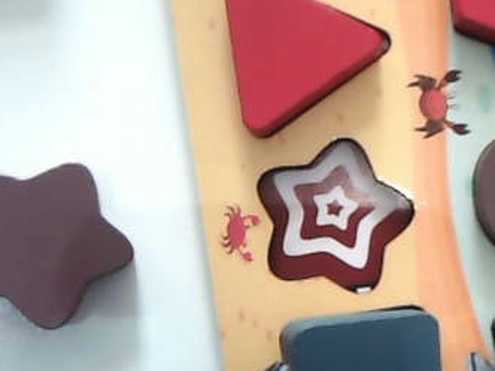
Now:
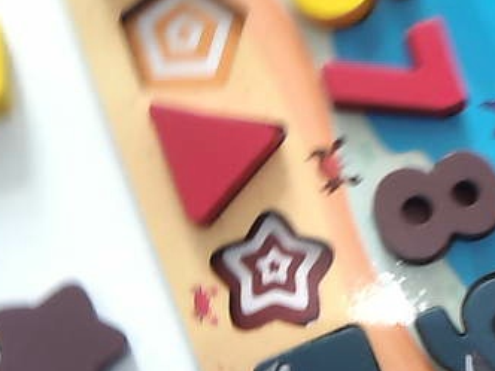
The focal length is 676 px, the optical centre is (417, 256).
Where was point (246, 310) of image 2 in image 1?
[289, 254]
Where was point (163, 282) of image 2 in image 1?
[192, 193]
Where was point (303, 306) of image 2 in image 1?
[360, 267]
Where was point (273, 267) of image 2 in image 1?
[333, 209]
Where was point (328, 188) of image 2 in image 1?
[426, 130]
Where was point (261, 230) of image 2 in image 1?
[329, 159]
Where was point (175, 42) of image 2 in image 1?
out of view
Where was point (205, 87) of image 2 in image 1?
out of view
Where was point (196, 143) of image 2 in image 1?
[278, 28]
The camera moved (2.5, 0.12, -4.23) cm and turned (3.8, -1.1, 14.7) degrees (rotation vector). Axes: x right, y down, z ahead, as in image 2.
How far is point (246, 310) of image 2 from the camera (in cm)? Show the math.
Match in image 1: (289, 254)
Lens distortion: small
Without the rotation = (289, 254) rotated by (-3.8, 1.1, -14.7) degrees = (311, 329)
Shift in x = 311 - 246 = 65 px
Pixels from centre = 311 - 417 = -106 px
Depth = (focal length * move right - pixels from centre * move ahead) / shift = (676 * 2.5 - (-106) * (-4.23)) / 65 = (1690 - 448.38) / 65 = 1241.62 / 65 = 19.1 cm
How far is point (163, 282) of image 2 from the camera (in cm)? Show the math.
Match in image 1: (192, 193)
Lens distortion: small
Without the rotation = (192, 193) rotated by (-3.8, 1.1, -14.7) degrees = (204, 295)
Shift in x = 204 - 163 = 41 px
Pixels from centre = 204 - 417 = -213 px
Depth = (focal length * move right - pixels from centre * move ahead) / shift = (676 * 2.5 - (-213) * (-4.23)) / 41 = (1690 - 900.99) / 41 = 789.01 / 41 = 19.2 cm
